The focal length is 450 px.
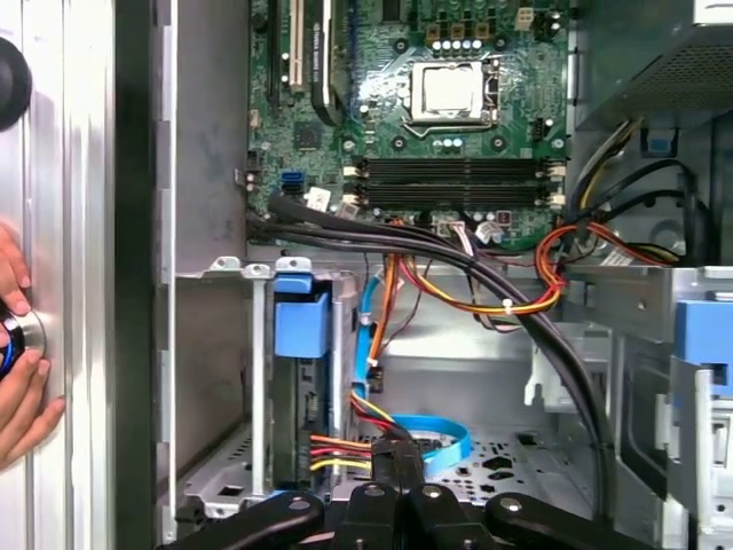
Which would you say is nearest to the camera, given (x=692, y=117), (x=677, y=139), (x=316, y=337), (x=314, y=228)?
(x=316, y=337)

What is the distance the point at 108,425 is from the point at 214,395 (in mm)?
173

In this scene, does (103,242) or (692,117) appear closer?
(692,117)

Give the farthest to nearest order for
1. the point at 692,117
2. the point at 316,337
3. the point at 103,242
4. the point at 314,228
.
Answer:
the point at 103,242
the point at 692,117
the point at 314,228
the point at 316,337

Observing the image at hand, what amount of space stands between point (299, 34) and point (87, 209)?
24.4cm

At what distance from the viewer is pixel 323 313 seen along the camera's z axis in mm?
226

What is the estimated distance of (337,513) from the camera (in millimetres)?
108

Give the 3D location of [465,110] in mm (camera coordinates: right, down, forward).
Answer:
(75, -130, 345)

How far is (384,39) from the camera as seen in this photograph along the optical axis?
13.93 inches

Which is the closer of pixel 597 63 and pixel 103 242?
pixel 597 63

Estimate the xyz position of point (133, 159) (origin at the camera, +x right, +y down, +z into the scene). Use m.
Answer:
(-0.109, -0.057, 0.210)

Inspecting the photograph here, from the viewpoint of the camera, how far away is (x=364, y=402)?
274mm

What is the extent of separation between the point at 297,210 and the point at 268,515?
21.9 cm

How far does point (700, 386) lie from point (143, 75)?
26.8 cm

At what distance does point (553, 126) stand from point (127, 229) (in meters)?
0.301

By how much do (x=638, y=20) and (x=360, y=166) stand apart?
0.626 feet

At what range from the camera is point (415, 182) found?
1.158 ft

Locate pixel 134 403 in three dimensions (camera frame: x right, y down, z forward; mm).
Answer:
(-110, 58, 213)

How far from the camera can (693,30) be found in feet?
0.662

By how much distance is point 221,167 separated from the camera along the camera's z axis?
0.326 meters

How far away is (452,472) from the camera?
308 mm

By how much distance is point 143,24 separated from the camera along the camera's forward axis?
0.680 feet

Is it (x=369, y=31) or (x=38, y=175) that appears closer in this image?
(x=369, y=31)
